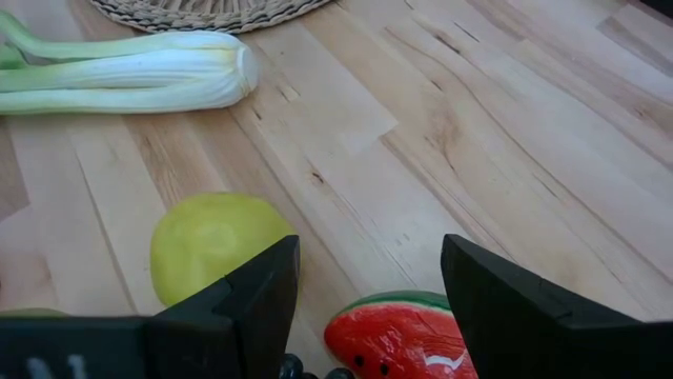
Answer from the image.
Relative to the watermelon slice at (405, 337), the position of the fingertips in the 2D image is higher.
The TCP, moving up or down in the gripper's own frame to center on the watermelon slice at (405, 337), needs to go 2.8 inches down.
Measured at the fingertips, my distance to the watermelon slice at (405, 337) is 3.3 inches.
